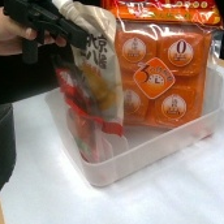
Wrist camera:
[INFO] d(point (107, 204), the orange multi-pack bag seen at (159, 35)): 0.25 meters
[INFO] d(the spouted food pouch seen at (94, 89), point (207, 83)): 0.19 meters
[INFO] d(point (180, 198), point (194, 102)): 0.15 meters
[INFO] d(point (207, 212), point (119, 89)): 0.17 meters
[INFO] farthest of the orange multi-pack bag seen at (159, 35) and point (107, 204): the orange multi-pack bag seen at (159, 35)
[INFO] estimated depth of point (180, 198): 0.35 meters
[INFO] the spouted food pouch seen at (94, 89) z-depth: 0.34 meters
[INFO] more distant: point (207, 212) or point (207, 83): point (207, 83)
